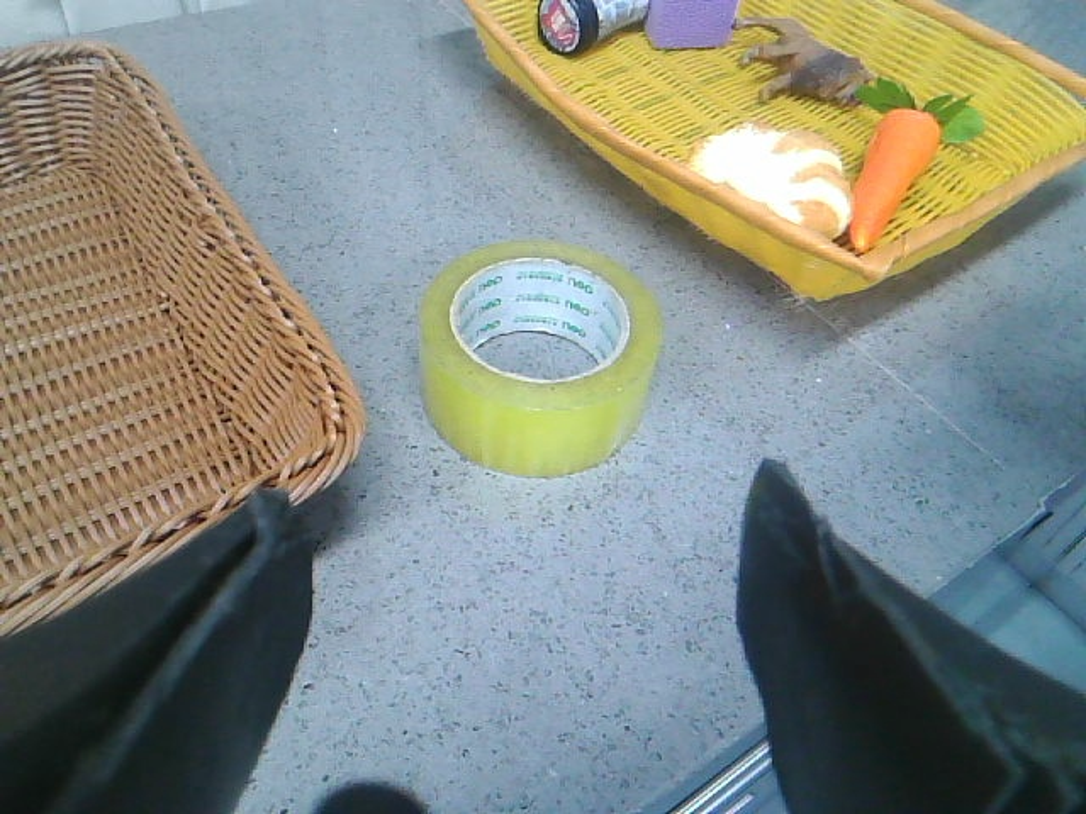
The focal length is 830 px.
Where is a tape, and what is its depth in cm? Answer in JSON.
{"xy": [518, 424], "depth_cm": 34.9}
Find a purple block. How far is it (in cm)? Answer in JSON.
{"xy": [688, 29], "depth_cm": 63.3}
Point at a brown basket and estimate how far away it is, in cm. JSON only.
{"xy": [175, 382], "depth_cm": 37.9}
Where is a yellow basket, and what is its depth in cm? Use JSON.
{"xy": [638, 102], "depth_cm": 59.3}
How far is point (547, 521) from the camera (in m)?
0.359
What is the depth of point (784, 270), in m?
0.426
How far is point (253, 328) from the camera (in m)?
0.354
